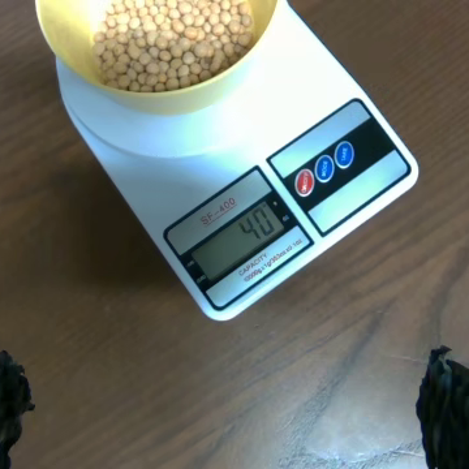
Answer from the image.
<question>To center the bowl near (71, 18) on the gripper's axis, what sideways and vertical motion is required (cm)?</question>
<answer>7.8cm to the left and 7.7cm up in the end effector's frame.</answer>
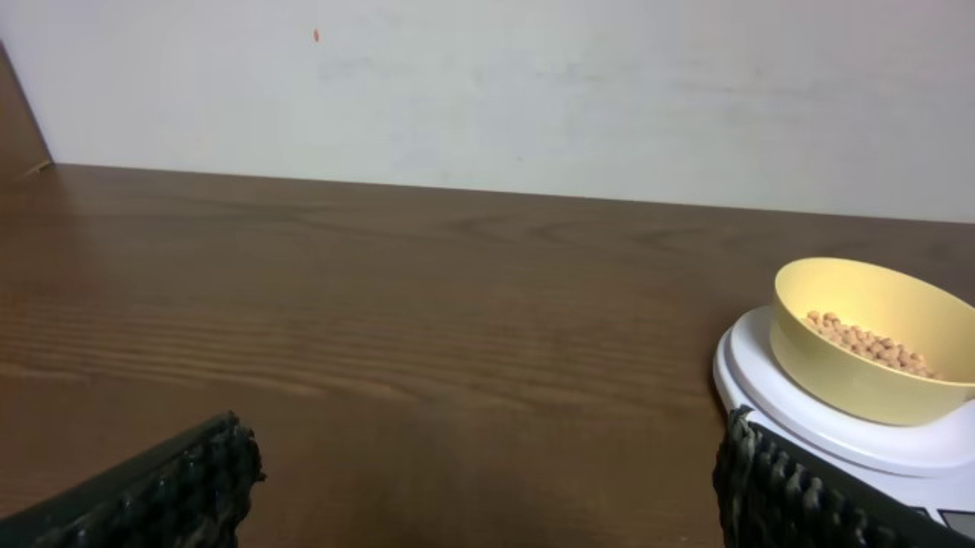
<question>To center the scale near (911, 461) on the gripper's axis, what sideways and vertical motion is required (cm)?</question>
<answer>22.3cm to the right and 13.1cm down in the end effector's frame.</answer>
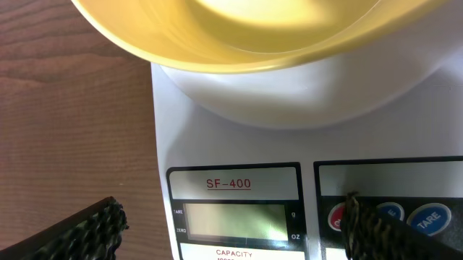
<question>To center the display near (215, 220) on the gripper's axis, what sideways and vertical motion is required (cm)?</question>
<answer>0.8cm to the left and 2.0cm down in the end effector's frame.</answer>
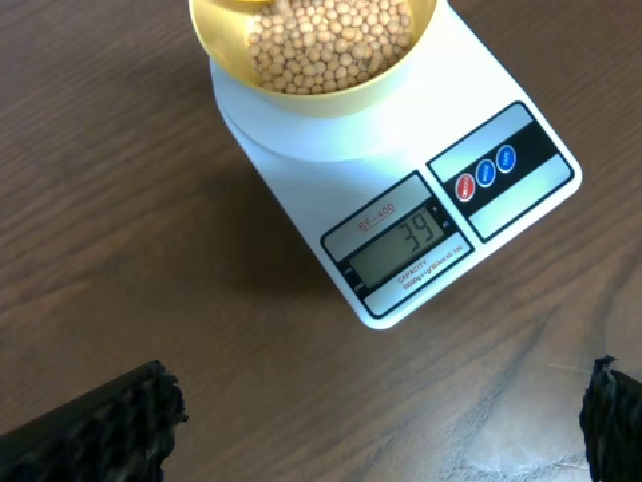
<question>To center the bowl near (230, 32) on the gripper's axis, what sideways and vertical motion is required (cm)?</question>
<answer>7.6cm to the left and 7.1cm up in the end effector's frame.</answer>
